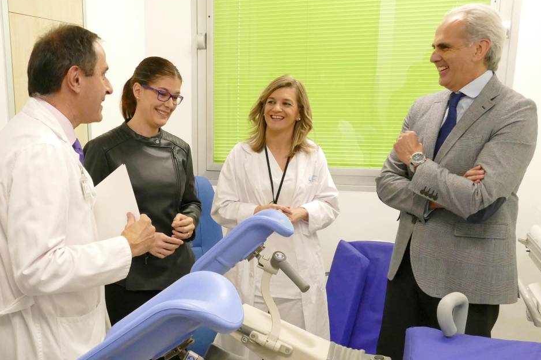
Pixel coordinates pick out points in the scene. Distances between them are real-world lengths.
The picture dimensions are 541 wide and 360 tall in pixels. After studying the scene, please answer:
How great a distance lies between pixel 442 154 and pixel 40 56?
1315 mm

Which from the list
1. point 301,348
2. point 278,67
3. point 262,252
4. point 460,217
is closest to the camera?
point 301,348

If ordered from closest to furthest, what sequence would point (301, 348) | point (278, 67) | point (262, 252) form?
point (301, 348)
point (262, 252)
point (278, 67)

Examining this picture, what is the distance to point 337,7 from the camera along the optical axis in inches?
120

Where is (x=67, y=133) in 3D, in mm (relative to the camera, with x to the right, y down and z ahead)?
(-544, -126, 1240)

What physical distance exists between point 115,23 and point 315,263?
1.93 meters

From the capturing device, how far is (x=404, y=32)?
2962 millimetres

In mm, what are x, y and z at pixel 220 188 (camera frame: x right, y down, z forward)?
(-247, 44, 2278)

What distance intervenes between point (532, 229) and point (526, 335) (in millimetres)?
1193

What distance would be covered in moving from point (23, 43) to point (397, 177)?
167 cm

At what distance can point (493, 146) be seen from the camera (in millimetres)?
1549

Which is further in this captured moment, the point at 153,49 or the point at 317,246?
the point at 153,49

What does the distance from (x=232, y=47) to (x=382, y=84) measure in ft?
3.47

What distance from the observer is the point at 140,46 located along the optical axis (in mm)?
3204

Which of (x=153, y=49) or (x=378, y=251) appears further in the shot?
(x=153, y=49)

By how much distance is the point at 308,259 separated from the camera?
2163mm

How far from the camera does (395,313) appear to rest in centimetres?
176

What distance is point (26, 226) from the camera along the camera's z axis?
1.04m

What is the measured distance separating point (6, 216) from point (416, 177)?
1243mm

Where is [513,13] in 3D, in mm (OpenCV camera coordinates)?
(1403, -963, 2742)

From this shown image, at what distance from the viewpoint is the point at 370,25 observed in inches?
118

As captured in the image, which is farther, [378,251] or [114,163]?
[378,251]

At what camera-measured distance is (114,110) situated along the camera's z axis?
2911 mm
